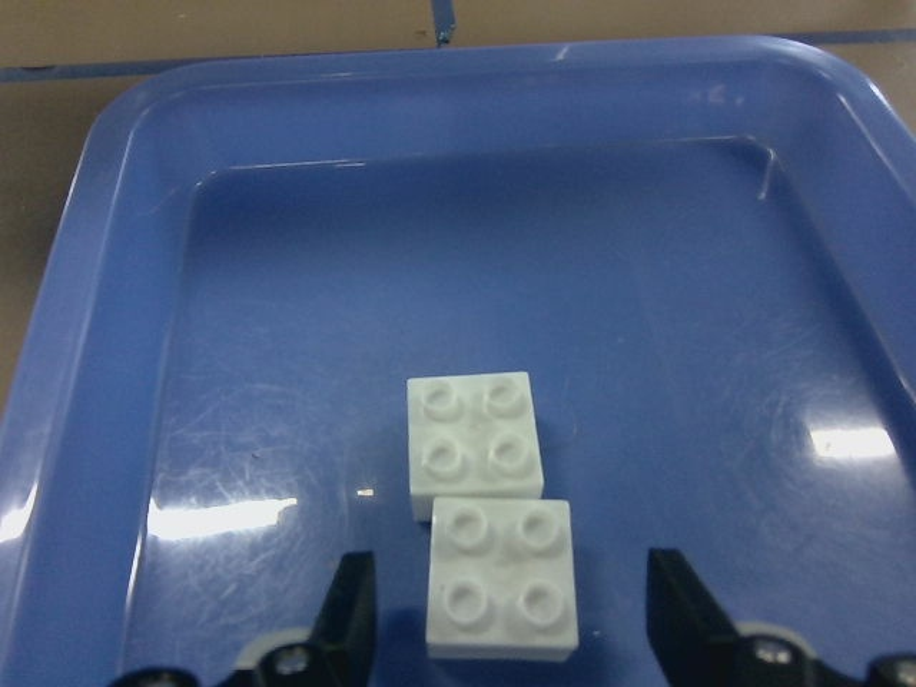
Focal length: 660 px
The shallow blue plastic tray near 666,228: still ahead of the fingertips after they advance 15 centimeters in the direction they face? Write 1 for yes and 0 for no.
0
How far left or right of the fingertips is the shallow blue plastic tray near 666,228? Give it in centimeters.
Roughly 6 centimeters to the right.
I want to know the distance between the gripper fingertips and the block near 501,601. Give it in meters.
About 0.02 meters.
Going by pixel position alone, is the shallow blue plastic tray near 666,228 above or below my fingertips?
The shallow blue plastic tray near 666,228 appears above the fingertips in the camera image.
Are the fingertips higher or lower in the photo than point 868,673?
The fingertips are higher in the photo.
